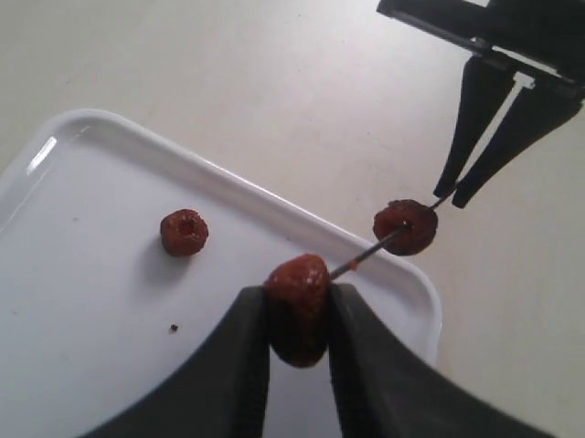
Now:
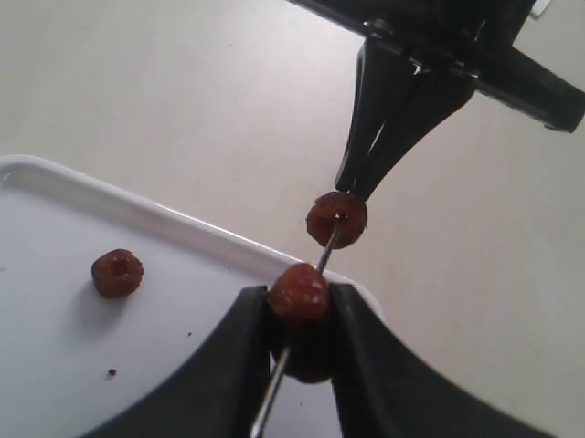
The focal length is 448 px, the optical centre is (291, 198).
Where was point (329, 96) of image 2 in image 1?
[394, 75]
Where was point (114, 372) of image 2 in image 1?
[176, 328]
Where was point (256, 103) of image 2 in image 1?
[321, 77]
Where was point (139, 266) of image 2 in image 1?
[205, 228]
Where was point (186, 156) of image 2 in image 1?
[250, 124]
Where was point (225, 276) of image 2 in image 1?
[284, 247]
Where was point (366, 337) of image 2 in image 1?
on the gripper
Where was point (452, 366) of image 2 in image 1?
[505, 359]
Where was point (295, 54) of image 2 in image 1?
[363, 30]
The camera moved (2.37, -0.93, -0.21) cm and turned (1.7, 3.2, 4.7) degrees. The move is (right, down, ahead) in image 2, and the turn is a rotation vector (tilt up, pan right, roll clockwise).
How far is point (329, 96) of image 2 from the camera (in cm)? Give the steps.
Same point in image 1: (394, 75)
Lens distortion: small
Without the rotation = (394, 75) rotated by (-1.7, -3.2, -4.7) degrees = (358, 84)
Parallax in x = 358 − 329 = 29 px
Pixels from centre = 358 − 291 = 67 px
Depth = (focal length × move right − pixels from centre × move ahead) ÷ parallax = (448 × 2.37 − 67 × (-0.21)) ÷ 29 = (1061.76 − (-14.07)) ÷ 29 = 1075.83 ÷ 29 = 37.1 cm
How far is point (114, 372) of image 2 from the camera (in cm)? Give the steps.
Same point in image 1: (176, 328)
Lens distortion: small
Without the rotation = (176, 328) rotated by (-1.7, -3.2, -4.7) degrees = (160, 355)
Parallax in x = 160 − 114 = 46 px
Pixels from centre = 160 − 291 = -131 px
Depth = (focal length × move right − pixels from centre × move ahead) ÷ parallax = (448 × 2.37 − (-131) × (-0.21)) ÷ 46 = (1061.76 − 27.51) ÷ 46 = 1034.25 ÷ 46 = 22.5 cm
